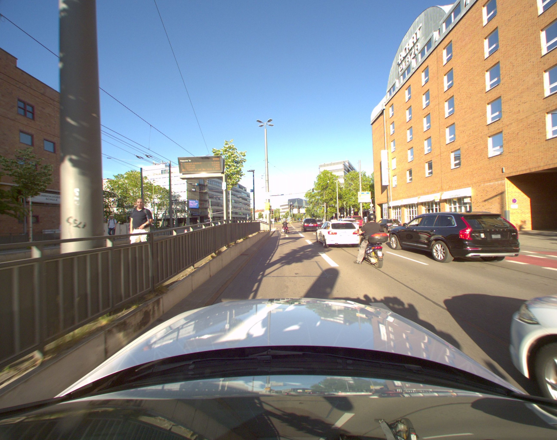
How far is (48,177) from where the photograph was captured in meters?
12.3

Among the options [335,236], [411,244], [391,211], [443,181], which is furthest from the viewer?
[391,211]

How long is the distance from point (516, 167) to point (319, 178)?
64.9 metres

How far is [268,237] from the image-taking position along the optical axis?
17.0m

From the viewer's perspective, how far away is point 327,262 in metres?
7.47

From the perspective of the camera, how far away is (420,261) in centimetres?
747

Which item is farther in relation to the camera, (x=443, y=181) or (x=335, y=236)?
(x=443, y=181)

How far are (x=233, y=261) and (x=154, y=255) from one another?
4.14 meters

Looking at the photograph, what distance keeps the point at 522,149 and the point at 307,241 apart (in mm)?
17009

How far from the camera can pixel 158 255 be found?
3.37m

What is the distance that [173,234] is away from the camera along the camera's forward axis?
3882 millimetres

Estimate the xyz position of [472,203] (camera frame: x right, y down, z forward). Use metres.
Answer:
(17.87, -1.41, 19.60)

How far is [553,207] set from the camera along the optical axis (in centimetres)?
1622

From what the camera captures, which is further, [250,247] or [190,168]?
[250,247]

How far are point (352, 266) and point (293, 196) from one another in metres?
33.1

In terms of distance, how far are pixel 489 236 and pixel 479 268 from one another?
0.98 metres

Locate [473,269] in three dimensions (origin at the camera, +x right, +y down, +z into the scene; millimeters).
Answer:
(5601, 1462, 6110)

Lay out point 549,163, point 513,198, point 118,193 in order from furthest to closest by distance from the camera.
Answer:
1. point 118,193
2. point 513,198
3. point 549,163

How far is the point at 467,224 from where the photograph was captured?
6.51 metres

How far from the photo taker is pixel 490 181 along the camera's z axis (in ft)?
57.9

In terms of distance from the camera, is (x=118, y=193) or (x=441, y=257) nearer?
(x=441, y=257)

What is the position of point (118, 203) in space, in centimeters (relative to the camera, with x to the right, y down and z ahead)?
(-4547, -429, 5776)

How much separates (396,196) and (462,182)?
12040 mm
